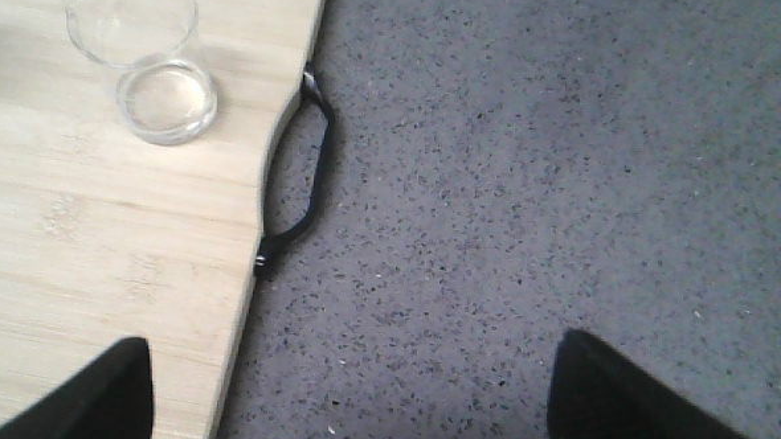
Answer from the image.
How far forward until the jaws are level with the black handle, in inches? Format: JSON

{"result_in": 6.3}

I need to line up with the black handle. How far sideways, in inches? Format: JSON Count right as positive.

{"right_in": -1.5}

